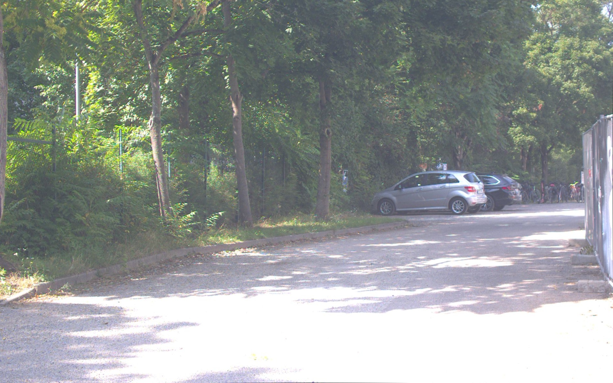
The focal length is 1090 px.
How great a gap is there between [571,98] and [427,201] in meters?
26.4

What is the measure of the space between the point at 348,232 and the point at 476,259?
7.13m

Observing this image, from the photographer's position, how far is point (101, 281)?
1444 centimetres

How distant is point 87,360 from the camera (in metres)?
8.90

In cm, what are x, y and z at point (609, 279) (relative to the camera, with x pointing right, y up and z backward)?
(392, -117, -1402)

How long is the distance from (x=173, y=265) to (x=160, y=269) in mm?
566

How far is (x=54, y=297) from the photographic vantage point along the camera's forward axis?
41.7ft

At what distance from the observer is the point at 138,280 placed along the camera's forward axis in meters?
14.8

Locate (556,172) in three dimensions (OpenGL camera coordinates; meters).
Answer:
(15.03, 0.91, -65.37)

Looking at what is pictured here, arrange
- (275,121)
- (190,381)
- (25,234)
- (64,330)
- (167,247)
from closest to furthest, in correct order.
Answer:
1. (190,381)
2. (64,330)
3. (25,234)
4. (167,247)
5. (275,121)

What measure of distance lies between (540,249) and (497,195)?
22235 mm

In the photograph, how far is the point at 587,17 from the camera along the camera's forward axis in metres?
64.1

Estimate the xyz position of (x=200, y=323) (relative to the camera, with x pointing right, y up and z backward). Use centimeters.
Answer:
(-105, -136, -1103)

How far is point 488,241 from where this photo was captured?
2115 cm

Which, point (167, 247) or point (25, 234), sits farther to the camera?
point (167, 247)

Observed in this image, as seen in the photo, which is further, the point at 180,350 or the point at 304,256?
the point at 304,256

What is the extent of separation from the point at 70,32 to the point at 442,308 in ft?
20.5

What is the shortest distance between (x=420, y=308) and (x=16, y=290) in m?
4.62

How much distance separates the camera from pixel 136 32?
18823 mm

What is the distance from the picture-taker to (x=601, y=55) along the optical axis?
200ft

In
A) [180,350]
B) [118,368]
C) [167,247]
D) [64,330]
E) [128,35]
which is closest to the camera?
[118,368]

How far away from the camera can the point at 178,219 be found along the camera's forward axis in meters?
19.2

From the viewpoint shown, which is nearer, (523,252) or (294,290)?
(294,290)
